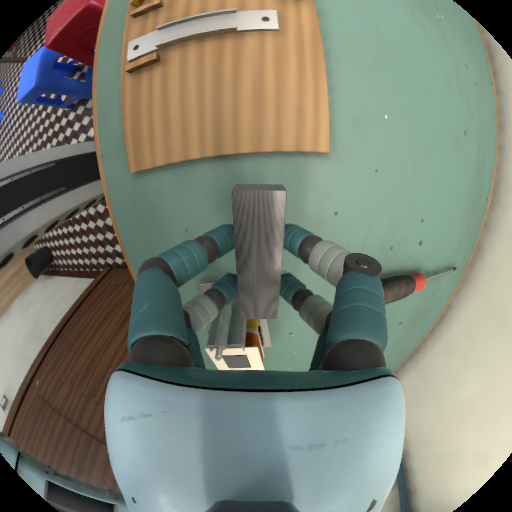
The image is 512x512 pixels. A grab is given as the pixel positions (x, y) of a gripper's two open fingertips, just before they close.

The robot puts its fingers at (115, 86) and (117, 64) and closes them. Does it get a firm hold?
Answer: No

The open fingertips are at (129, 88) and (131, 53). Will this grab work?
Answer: Yes

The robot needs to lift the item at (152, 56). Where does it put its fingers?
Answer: [[143, 76], [144, 52]]

